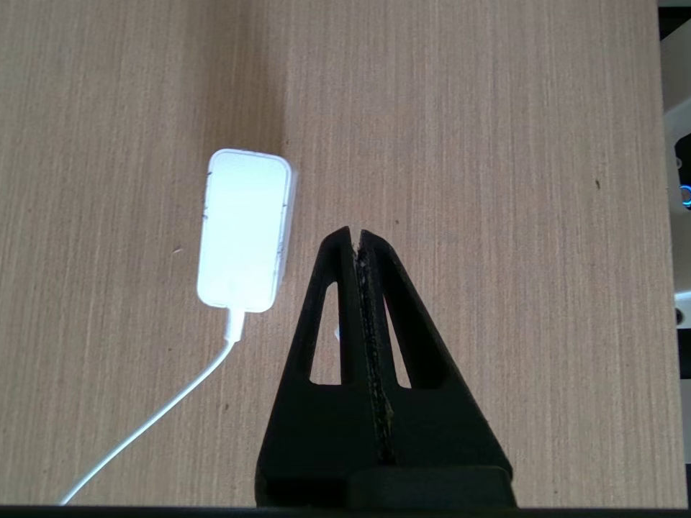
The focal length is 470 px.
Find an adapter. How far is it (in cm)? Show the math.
Pixel: (245, 230)
Endpoints: (233, 306), (252, 152)
Span in pixels = sqrt((252 - 233)**2 + (306 - 152)**2) = 155 px
Physical span ~ 5.3 cm
Depth = focal length * physical span / span in pixels = 470 * 5.3 / 155 = 16.1 cm
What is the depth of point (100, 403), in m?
0.20
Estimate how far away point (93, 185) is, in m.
0.21
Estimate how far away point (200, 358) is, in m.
0.20
